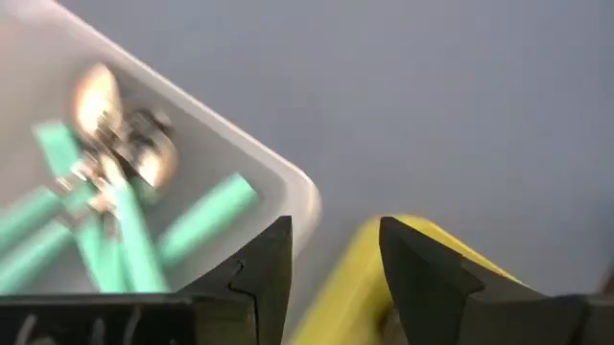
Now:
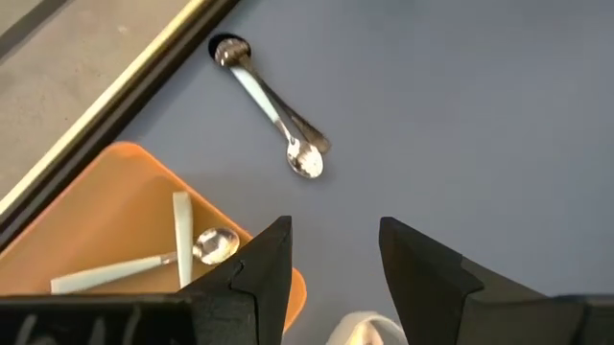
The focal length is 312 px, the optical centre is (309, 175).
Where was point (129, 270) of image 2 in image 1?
out of view
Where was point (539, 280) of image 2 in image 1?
[361, 33]
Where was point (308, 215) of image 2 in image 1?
out of view
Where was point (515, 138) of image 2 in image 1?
out of view
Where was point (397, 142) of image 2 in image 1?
out of view
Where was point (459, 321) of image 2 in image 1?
on the gripper
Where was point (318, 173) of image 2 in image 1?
out of view
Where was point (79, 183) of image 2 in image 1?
out of view
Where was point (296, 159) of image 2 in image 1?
out of view
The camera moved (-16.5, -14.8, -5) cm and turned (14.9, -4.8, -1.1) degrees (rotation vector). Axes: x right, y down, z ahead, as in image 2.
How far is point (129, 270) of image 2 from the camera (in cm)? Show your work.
In image 1: out of view, so can't triangulate
Estimated depth ≈ 26.6 cm
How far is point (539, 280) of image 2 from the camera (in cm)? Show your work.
In image 1: (361, 33)
Lens distortion: small
Without the rotation = (361, 33) rotated by (-14.9, 4.8, 1.1) degrees = (385, 122)
Shift in y = 122 - 280 = -158 px
Pixels from centre = 122 - 175 = -53 px
Depth = (focal length · move down - pixels from centre · move ahead) / shift = (312 · (-14.8) - (-53) · (-5)) / (-158) = (-4617.6 - 265) / (-158) = -4882.6 / (-158) = 30.9 cm
